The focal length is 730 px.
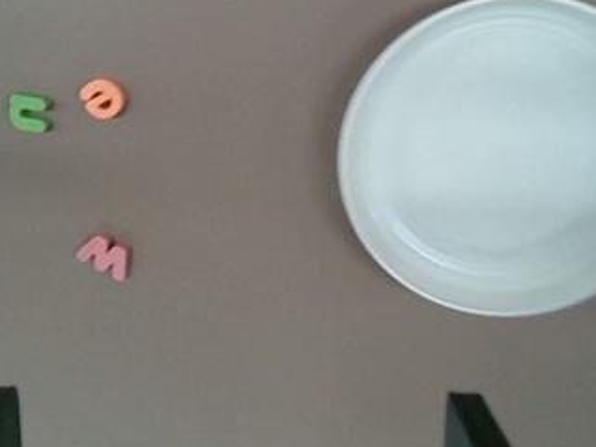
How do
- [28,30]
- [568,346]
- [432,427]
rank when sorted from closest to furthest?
[28,30] < [568,346] < [432,427]

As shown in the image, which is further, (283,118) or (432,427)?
(432,427)

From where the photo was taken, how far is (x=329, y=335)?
0.508m

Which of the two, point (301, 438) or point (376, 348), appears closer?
point (376, 348)

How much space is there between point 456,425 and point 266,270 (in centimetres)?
35.5

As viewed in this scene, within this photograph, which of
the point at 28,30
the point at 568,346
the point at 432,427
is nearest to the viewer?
the point at 28,30

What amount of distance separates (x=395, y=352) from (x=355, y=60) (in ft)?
0.666

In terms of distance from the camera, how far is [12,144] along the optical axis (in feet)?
1.558

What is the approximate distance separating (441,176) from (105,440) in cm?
32.4

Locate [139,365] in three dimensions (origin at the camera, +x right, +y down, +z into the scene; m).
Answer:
(-0.115, 0.101, 0.534)

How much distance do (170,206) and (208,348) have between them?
0.357 ft

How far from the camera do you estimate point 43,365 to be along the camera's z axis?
543 millimetres

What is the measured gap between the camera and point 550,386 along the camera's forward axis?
0.505 m

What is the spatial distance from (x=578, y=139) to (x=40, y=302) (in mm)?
379

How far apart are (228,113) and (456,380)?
240mm

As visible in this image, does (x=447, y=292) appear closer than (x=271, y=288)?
Yes

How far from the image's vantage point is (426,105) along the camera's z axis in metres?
0.432

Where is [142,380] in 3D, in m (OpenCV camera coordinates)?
(-0.113, 0.113, 0.538)

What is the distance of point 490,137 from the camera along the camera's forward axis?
1.435 ft

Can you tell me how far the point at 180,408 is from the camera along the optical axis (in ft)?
1.787

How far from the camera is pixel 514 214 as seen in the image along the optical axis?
45.6 cm

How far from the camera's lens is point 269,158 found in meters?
0.461

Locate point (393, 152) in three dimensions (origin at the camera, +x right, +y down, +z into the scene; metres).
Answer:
(0.059, -0.044, 0.445)
